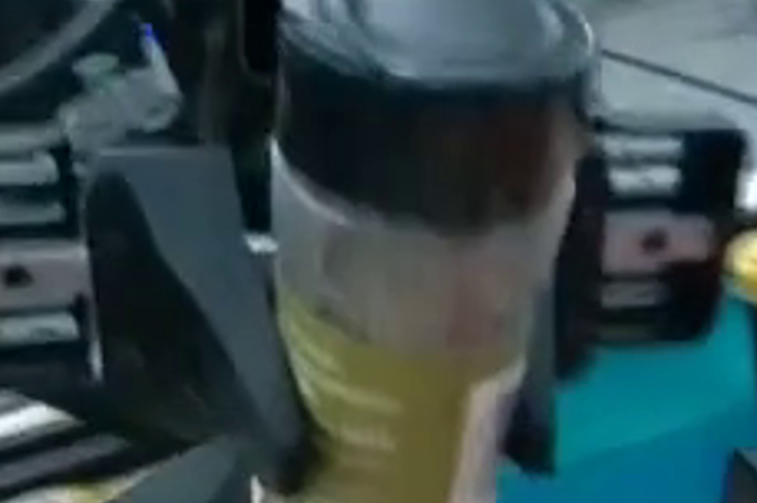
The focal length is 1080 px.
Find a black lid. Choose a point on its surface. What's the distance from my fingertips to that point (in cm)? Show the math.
Where the fingertips would meet: at (495, 490), depth ≈ 10.9 cm
Black lid: at (438, 57), depth ≈ 13.5 cm
Forward = object depth - fingertip depth = 13.5 - 10.9 = 2.6 cm
Right of the fingertips ≈ -0.5 cm
Down from the fingertips ≈ -5.0 cm
Straight-line distance = √(forward² + right² + down²) = √(2.6² + (-0.5)² + (-5.0)²) = 5.7 cm
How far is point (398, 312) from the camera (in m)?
0.15
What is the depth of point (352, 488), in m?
0.17
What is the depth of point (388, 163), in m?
0.14
